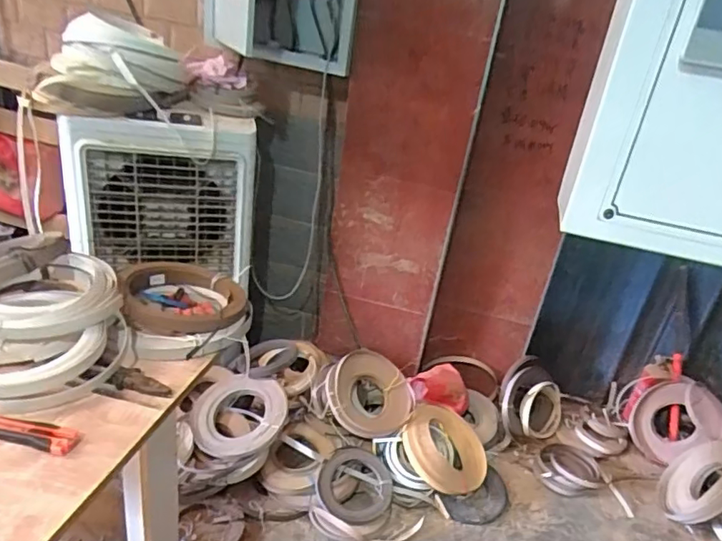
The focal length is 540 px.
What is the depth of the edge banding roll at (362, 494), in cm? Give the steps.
Edge pixels: (354, 446), (354, 526)
Physical size ~ 24.4 cm
Apparent size = 526 - 446 = 80 px
Depth = focal length * physical size / apparent size = 540 * 24.4 / 80 = 164.7 cm
